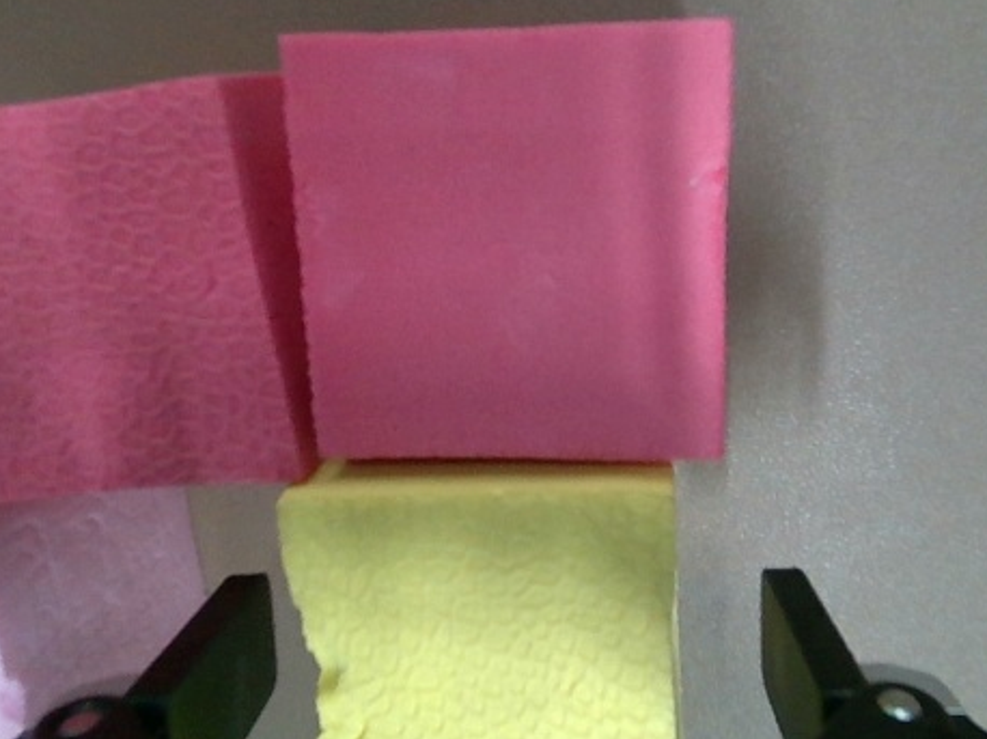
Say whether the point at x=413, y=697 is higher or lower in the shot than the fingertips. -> Lower.
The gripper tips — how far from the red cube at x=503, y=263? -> approx 8 centimetres
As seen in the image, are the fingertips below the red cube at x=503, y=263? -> Yes.
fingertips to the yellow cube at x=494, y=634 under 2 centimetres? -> No.
